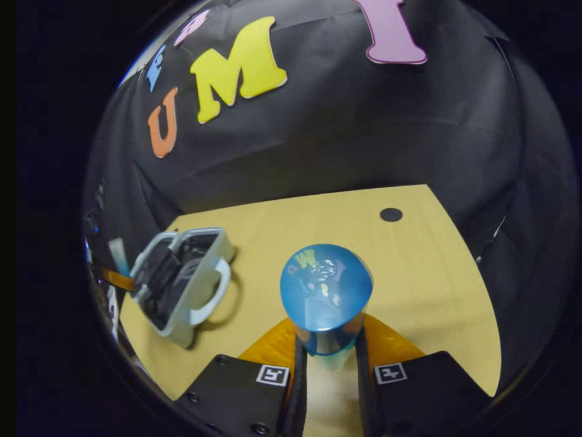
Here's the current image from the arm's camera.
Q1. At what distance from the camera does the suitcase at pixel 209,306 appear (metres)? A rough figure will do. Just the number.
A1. 0.34

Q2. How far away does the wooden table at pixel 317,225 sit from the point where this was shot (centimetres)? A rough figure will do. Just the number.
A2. 55

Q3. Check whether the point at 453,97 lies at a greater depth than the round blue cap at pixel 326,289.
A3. Yes

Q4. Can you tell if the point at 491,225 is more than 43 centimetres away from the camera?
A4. Yes

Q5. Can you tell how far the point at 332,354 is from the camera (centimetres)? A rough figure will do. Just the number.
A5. 8

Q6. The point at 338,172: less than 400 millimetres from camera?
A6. No

